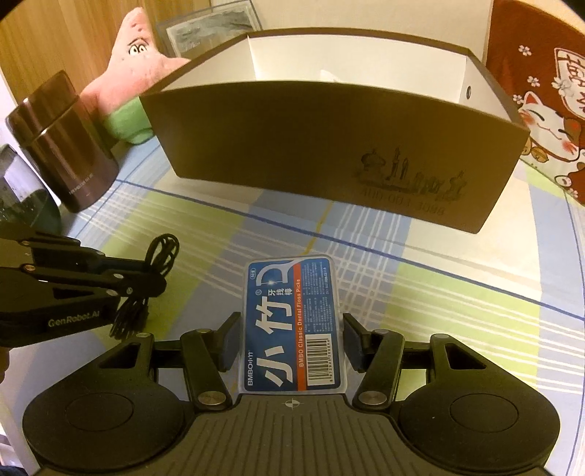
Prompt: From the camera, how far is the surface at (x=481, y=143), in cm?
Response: approximately 14.3cm

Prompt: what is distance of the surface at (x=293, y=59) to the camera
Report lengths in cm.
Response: approximately 34.8cm

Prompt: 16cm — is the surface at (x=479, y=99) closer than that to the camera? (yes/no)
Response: no

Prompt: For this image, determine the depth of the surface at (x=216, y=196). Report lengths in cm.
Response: approximately 27.8cm

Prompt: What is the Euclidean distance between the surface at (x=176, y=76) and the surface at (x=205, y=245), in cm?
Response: approximately 20.1cm

